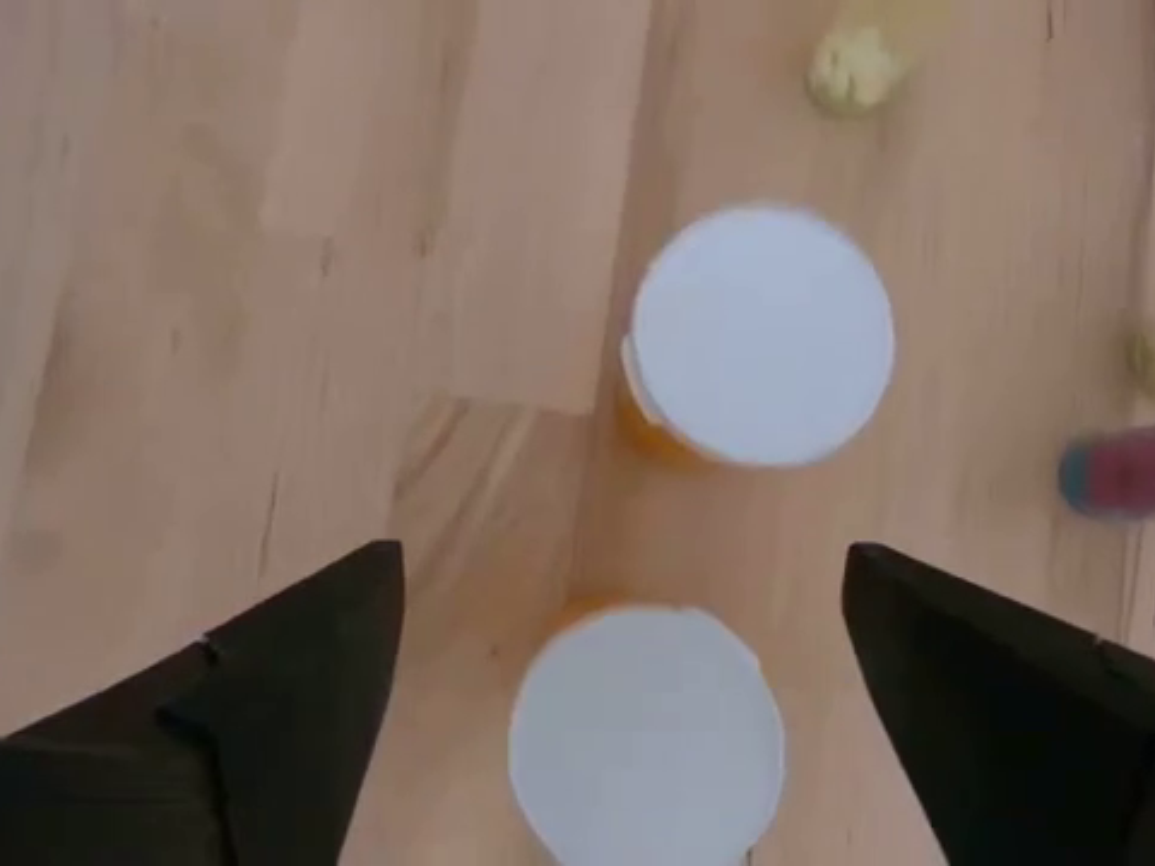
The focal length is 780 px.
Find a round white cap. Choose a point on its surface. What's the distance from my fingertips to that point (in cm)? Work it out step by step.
Where the fingertips would meet: at (634, 573), depth ≈ 10.9 cm
Round white cap: at (648, 730), depth ≈ 13.0 cm
Ahead = object depth - fingertip depth = 13.0 - 10.9 = 2.1 cm
Right of the fingertips ≈ 0.4 cm
Down from the fingertips ≈ 3.0 cm
Straight-line distance = sqrt(ahead^2 + right^2 + down^2) = sqrt(2.1^2 + 0.4^2 + 3.0^2) = 3.7 cm
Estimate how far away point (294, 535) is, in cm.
19.3
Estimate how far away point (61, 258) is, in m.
0.197
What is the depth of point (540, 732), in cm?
12.9
